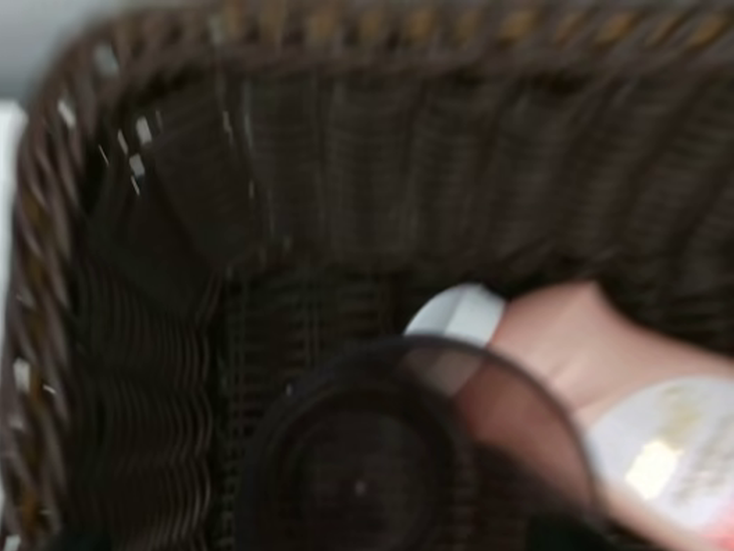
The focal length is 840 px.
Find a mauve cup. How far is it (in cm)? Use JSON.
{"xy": [398, 473], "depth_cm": 25.2}
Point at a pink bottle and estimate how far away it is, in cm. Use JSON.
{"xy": [648, 397], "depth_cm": 22.5}
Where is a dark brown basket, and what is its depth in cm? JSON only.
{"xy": [253, 184], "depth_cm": 22.6}
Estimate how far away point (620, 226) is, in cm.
24.4
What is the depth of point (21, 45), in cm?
27.0
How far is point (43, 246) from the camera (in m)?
0.171
